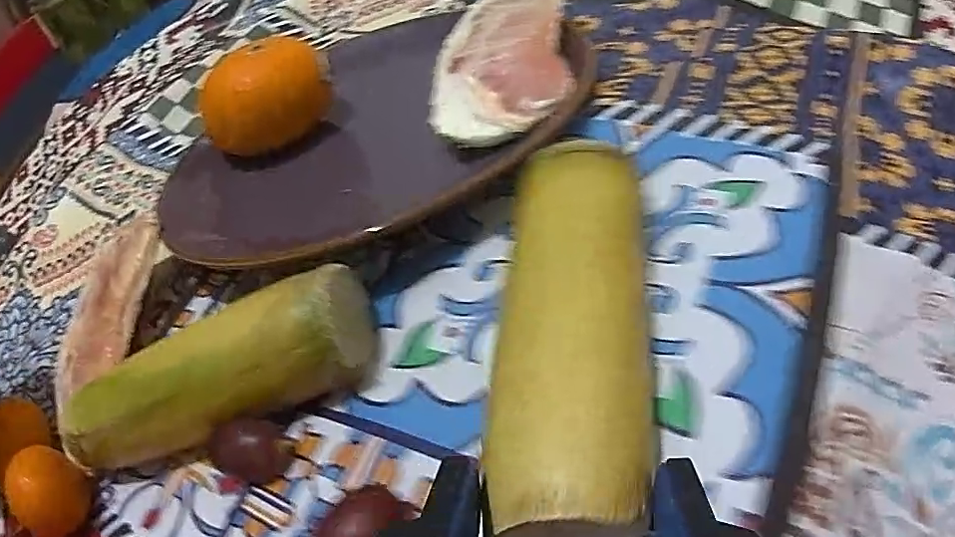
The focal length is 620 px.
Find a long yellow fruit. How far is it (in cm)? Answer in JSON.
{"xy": [570, 416], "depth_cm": 12.6}
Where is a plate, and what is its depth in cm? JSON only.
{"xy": [371, 169], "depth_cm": 23.0}
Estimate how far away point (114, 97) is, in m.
0.331
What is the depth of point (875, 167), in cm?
19.3
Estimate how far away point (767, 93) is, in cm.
21.5
